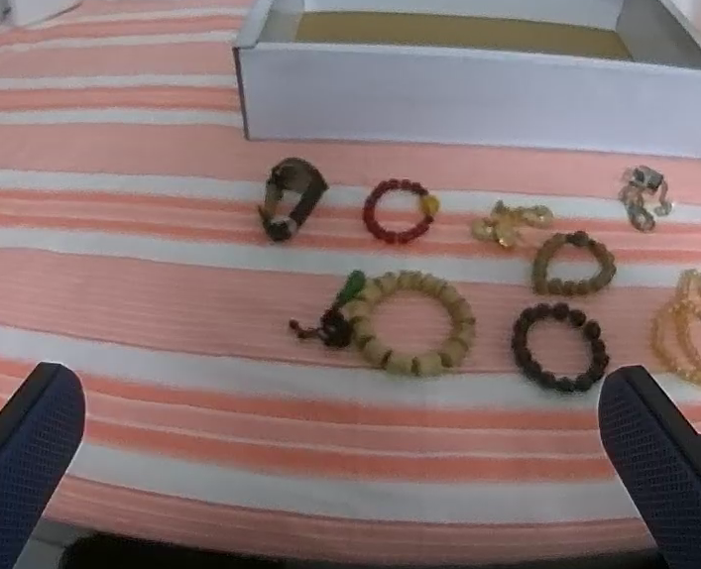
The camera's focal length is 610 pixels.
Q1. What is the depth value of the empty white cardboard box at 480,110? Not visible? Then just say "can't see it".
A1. 0.534 m

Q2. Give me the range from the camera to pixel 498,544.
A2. 0.318 m

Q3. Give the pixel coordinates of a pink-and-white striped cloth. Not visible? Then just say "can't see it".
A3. 49,155

